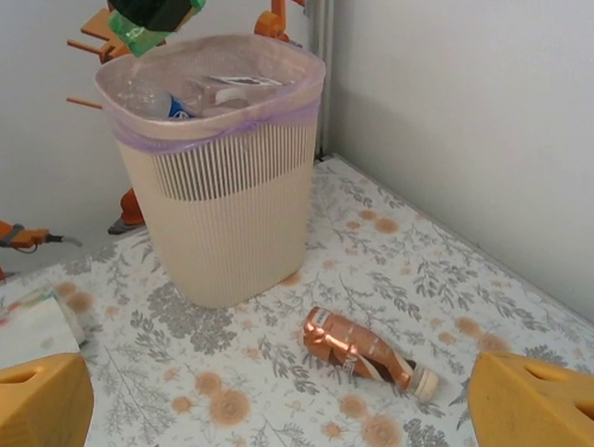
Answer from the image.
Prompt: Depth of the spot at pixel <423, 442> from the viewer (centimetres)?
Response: Looks like 51.8 centimetres.

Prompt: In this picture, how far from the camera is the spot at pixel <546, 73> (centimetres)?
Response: I'd estimate 60.9 centimetres.

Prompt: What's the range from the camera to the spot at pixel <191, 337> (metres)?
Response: Around 0.622 metres.

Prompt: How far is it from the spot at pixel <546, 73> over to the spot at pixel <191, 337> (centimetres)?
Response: Estimated: 57.9 centimetres.

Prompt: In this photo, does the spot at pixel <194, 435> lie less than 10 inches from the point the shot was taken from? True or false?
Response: False

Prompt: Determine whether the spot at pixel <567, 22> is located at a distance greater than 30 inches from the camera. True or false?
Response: False

